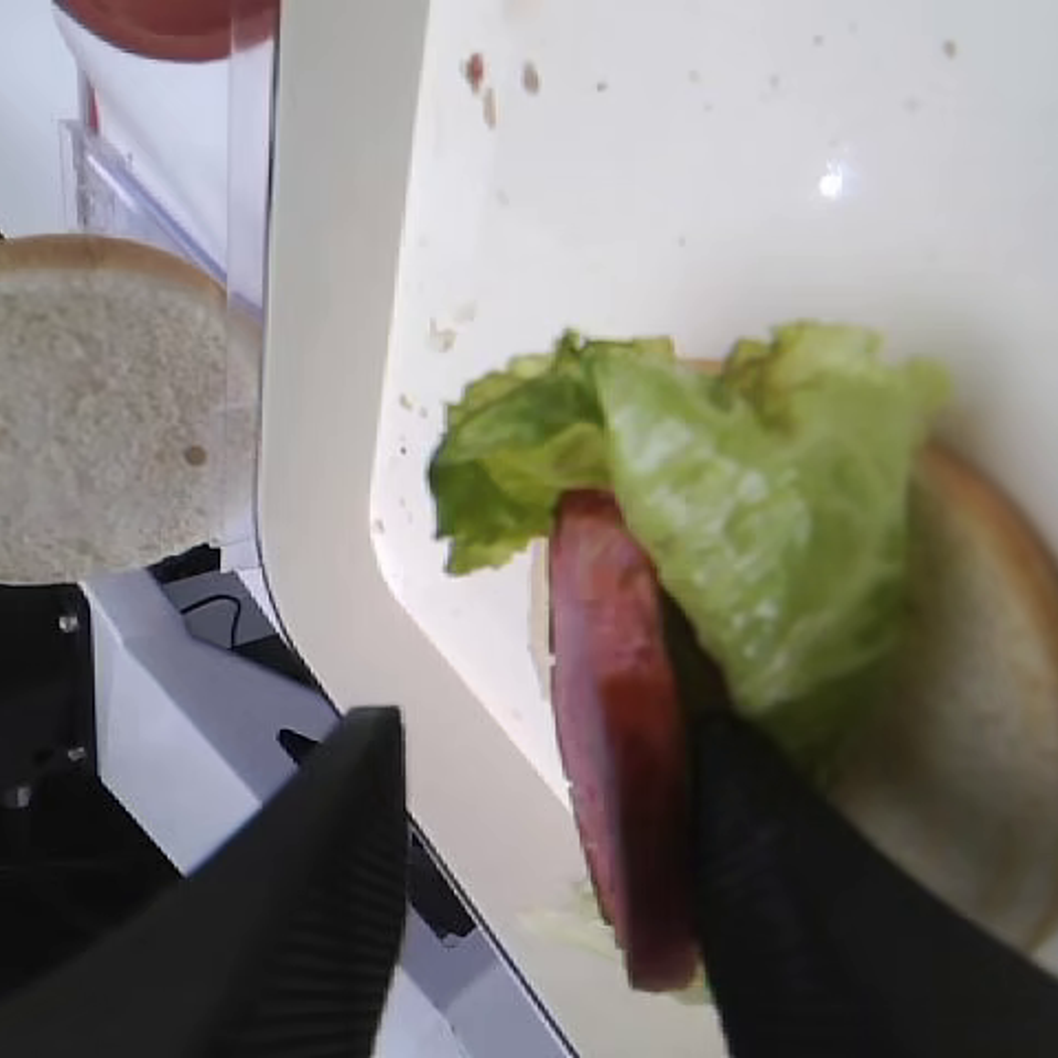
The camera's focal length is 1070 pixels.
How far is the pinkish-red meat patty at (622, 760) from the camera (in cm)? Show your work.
Actual span: about 5.4 cm
Edge pixels: (596, 493), (646, 991)
Span in pixels = sqrt((646 - 596)^2 + (991 - 493)^2) = 501 px
Depth = focal length * actual span / span in pixels = 1070 * 5.4 / 501 = 11.5 cm
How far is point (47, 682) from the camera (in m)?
0.40
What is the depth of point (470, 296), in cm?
19.9
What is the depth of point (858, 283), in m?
0.13
